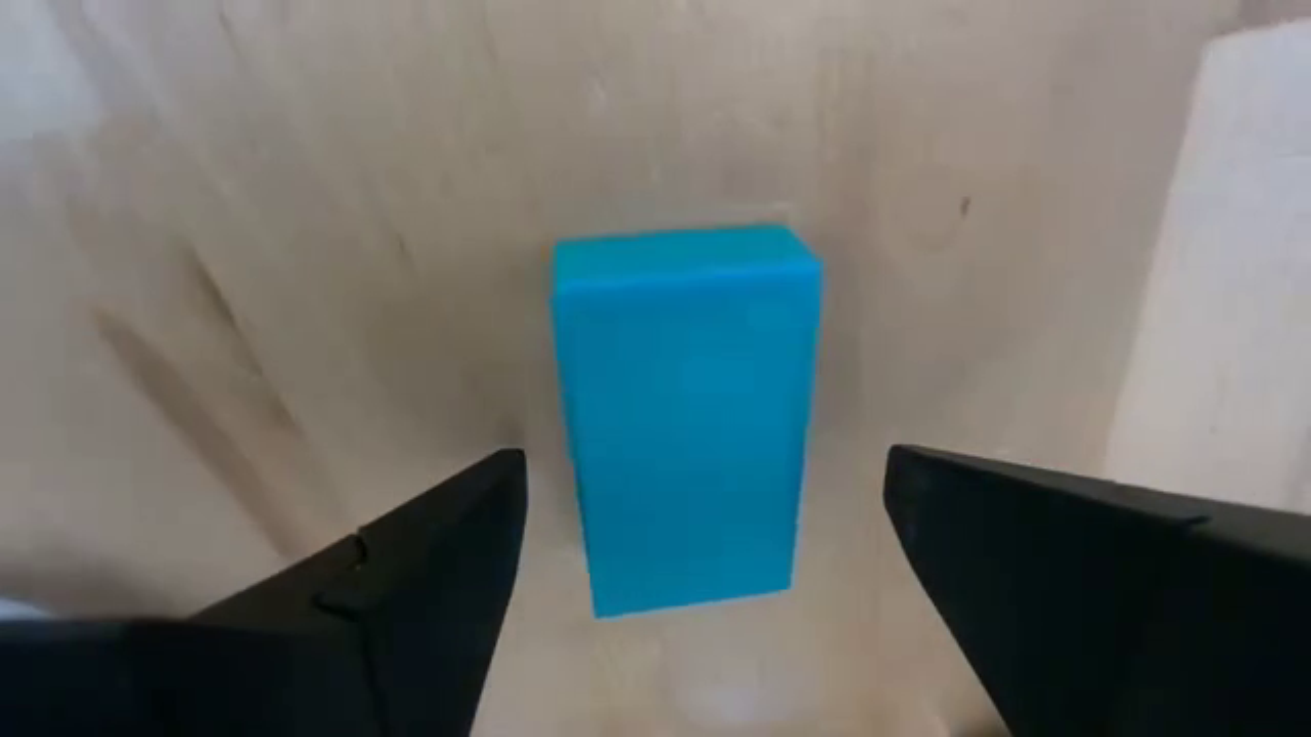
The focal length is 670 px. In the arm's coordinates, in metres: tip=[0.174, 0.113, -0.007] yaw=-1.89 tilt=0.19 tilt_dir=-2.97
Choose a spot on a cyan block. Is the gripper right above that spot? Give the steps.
Cyan block: pixel (685, 418)
Where the gripper would land: (718, 479)
Gap right in the image ≈ -0.007 m
Gap up in the image ≈ 0.018 m
Image right, in the arm's axes = (cos(yaw), sin(yaw)) = (cos(-1.89), sin(-1.89)) = (-0.314, -0.949)
Image up, in the arm's axes = (-sin(yaw), cos(yaw)) = (0.949, -0.314)
Move = gap right · image right + gap up · image up = -0.007 · (-0.314, -0.949) + 0.018 · (0.949, -0.314) = (0.019, 0.001) m
Target = tip + move = (0.174, 0.113) + (0.019, 0.001) = (0.193, 0.114) m
Length of the move = √(0.019² + 0.001²) = 0.019 m
Lined up (within 0.02 m)? 0.019 < 0.02, so yes
